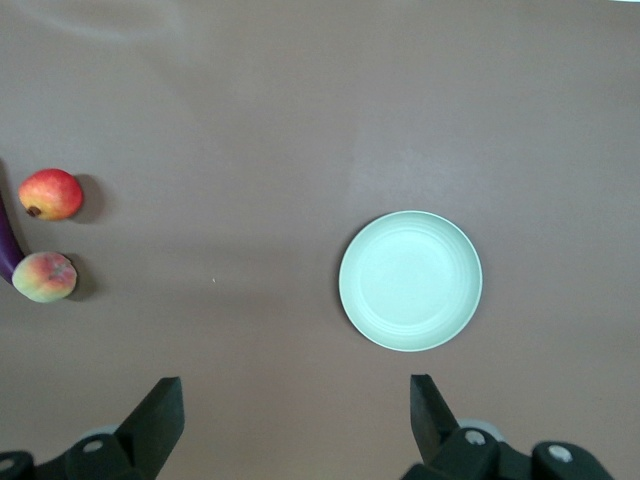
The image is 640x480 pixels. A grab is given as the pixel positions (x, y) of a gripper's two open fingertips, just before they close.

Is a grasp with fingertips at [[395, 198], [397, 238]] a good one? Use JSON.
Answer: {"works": true}

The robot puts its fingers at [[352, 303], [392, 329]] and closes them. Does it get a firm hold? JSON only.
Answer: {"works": false, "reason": "too_narrow"}

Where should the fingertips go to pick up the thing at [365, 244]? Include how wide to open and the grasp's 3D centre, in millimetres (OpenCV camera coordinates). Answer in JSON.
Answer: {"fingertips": [[355, 333], [389, 299]], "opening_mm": 80, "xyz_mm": [82, 123, 633]}

